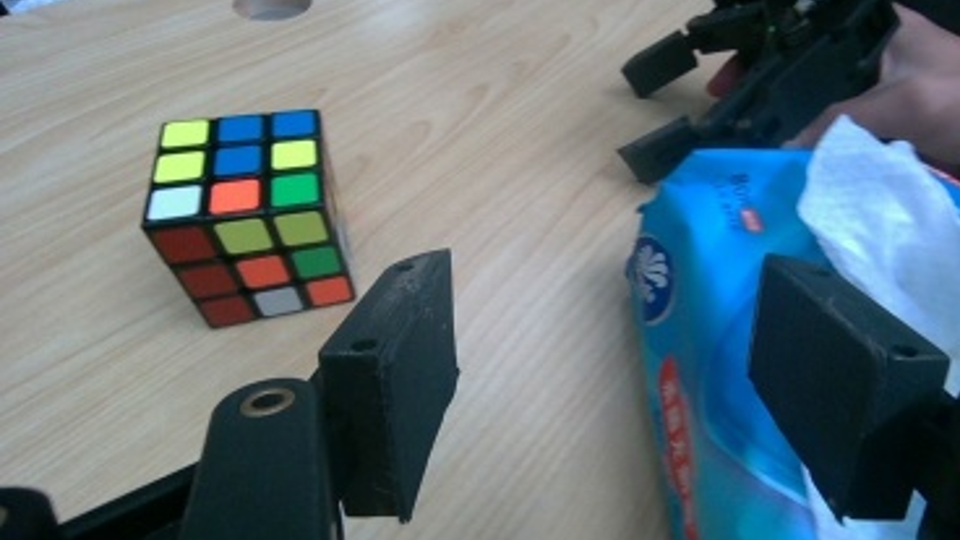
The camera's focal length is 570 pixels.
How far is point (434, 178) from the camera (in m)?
0.284
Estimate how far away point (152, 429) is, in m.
0.193
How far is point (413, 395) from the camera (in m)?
0.080
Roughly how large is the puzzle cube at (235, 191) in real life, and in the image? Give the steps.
Real span ~ 7.6 cm
Opposite edges: (221, 117), (260, 317)
Span in the image = sqrt((260 - 221)**2 + (317 - 117)**2) = 204 px
